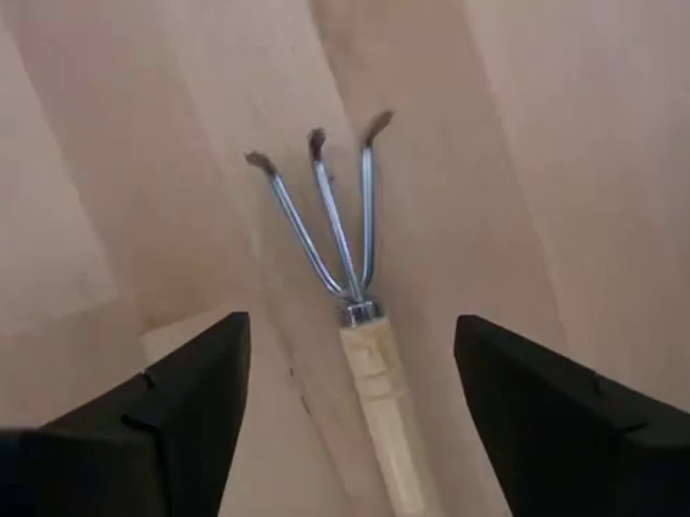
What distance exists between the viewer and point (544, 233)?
159mm

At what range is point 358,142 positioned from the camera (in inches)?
5.89

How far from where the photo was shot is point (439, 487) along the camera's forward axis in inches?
6.65

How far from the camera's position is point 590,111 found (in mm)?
154

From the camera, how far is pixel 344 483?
0.543 feet

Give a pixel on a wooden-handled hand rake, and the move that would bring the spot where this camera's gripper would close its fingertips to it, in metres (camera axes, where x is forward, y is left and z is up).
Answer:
(347,289), offset (0.045, 0.003, 0.008)

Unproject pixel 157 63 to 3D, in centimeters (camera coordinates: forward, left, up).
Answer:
(14.1, 5.9, 6.1)

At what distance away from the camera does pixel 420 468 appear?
0.17 meters

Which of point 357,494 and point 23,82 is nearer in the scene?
point 23,82

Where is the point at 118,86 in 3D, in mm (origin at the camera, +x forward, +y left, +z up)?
(141, 71, 54)

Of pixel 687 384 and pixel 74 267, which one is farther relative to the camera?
pixel 687 384

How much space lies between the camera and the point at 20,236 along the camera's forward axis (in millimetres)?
144

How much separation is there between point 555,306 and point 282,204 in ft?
0.32

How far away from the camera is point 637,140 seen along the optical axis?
157 mm

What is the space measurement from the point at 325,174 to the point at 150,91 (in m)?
0.06

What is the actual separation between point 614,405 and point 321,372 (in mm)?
104

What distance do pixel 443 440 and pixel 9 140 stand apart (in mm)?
175
